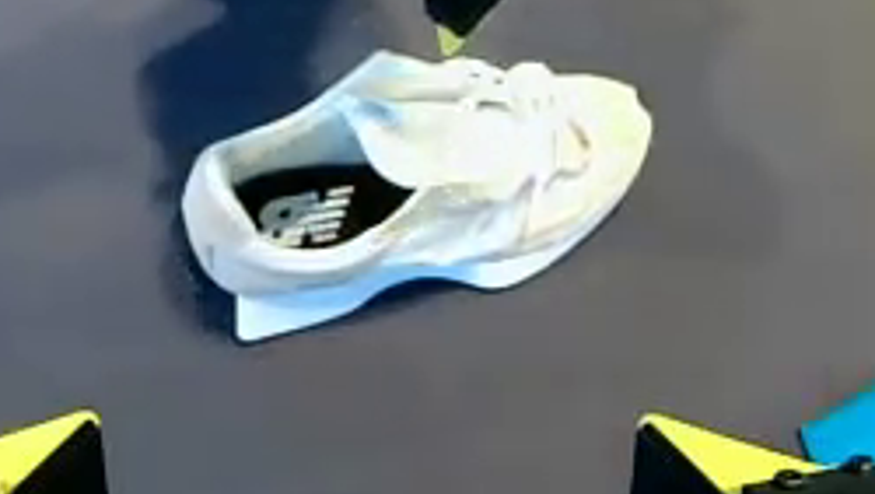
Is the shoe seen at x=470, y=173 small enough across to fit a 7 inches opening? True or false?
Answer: True
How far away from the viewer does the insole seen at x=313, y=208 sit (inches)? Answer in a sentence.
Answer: That's 16 inches.
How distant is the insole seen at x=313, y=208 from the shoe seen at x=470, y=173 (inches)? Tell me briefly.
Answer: About 4 inches.
